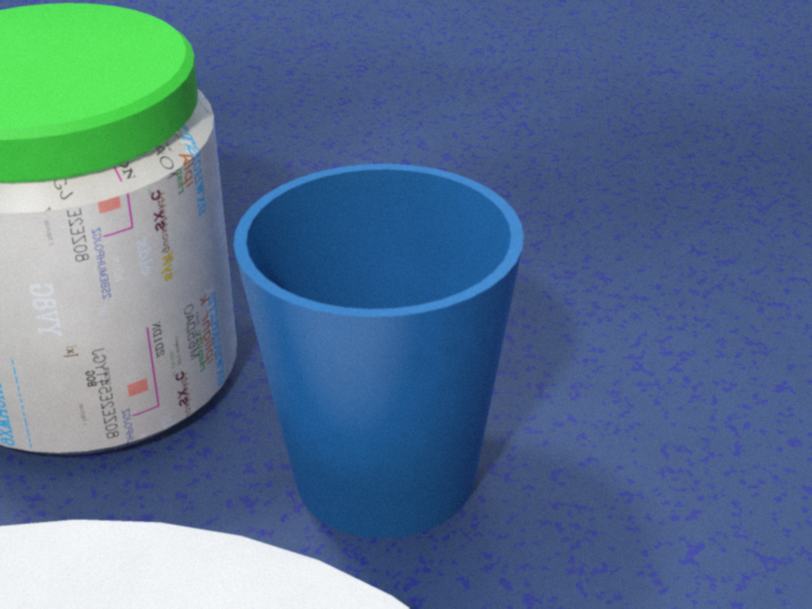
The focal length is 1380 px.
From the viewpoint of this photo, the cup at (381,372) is 31.5 centimeters away.
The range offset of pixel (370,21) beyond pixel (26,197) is 29.8 centimeters.
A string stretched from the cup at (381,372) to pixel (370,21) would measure 34.9 centimeters.
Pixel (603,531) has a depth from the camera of 35.7 centimeters.
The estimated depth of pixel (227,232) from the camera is 48.1 centimeters.
